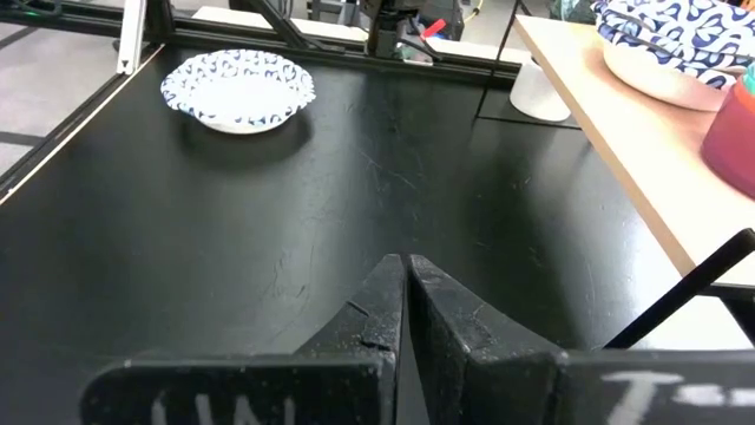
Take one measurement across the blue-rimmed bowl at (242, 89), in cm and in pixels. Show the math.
True span ≈ 18.0 cm
Edges: (162, 92), (314, 92)
Apparent span = 314 - 162 = 152 px
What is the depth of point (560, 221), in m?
0.44
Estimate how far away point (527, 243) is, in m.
0.41
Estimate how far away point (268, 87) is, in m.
0.55
